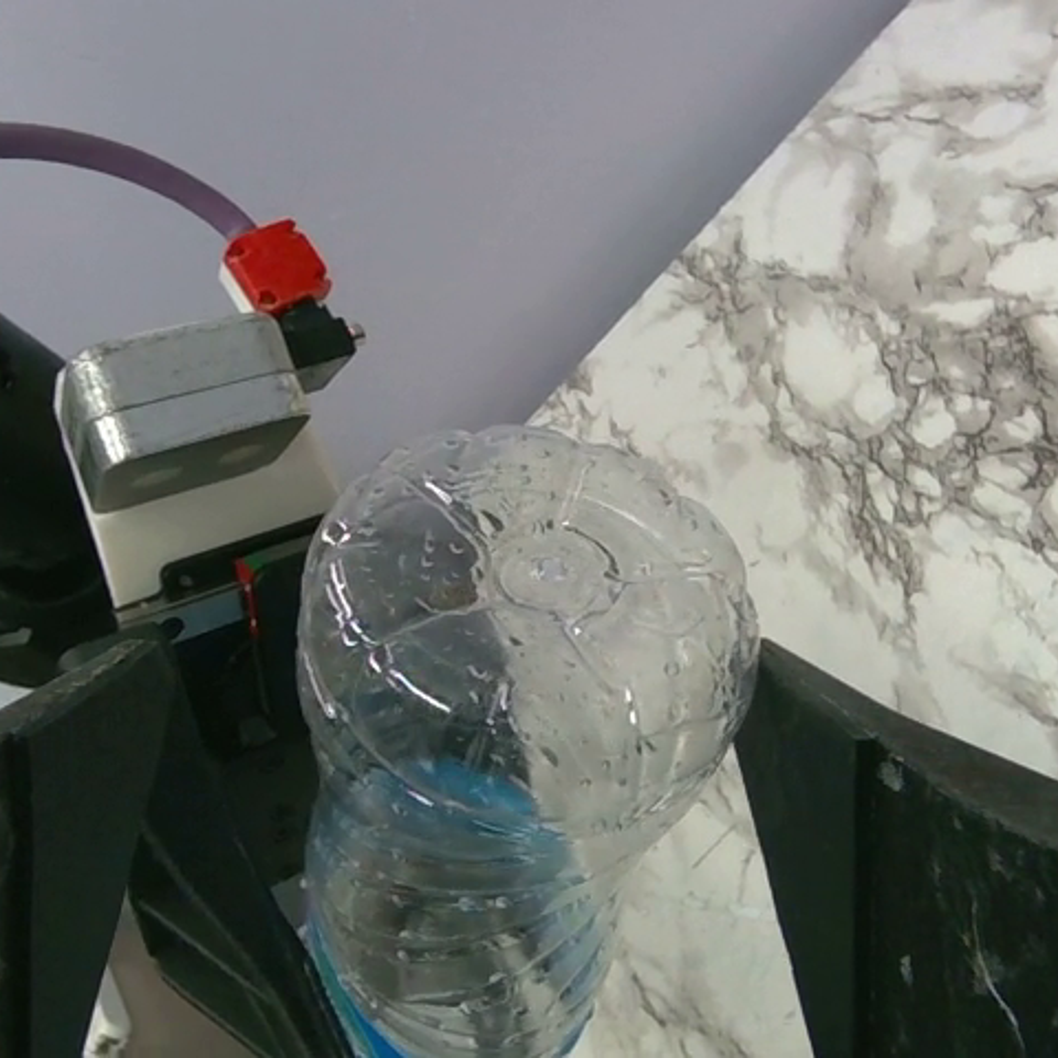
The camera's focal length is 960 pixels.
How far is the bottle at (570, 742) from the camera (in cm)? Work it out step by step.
Actual span ≈ 5.7 cm
Edge pixels: (314, 742), (730, 742)
Span in pixels = 730 − 314 = 416 px
Depth = focal length × actual span / span in pixels = 960 × 5.7 / 416 = 13.2 cm
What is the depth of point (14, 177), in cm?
61.9
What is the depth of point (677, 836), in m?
0.497
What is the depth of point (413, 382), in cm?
77.6
